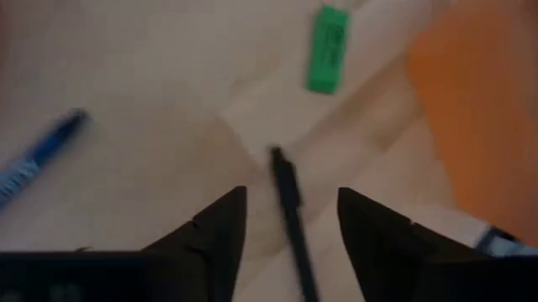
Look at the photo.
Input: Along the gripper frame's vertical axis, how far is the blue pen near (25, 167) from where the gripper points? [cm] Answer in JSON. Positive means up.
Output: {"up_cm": 1.0}
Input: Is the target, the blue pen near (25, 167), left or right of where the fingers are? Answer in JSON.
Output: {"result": "left"}
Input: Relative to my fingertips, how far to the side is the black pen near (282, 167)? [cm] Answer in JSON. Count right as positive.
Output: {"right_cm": -0.3}
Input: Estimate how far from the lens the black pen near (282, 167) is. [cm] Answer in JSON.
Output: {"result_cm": 16.5}
